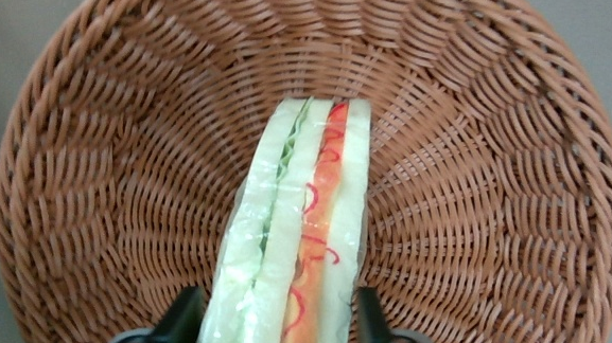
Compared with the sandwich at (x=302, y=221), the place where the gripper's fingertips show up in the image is lower.
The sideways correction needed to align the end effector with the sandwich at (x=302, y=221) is 0.8 centimetres right.
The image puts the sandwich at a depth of 15.7 centimetres.
